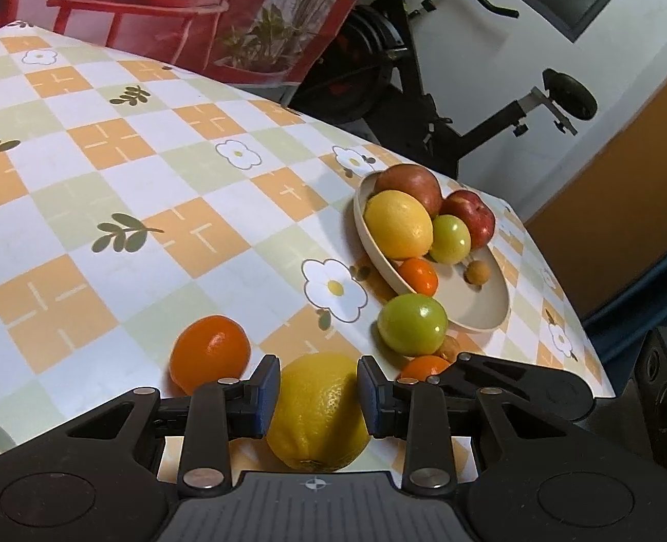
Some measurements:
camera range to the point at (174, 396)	17 centimetres
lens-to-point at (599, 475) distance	5 centimetres
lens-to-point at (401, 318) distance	25 centimetres
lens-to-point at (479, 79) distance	129 centimetres
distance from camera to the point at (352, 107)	133 centimetres
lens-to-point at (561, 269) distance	90 centimetres
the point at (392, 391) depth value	12 centimetres
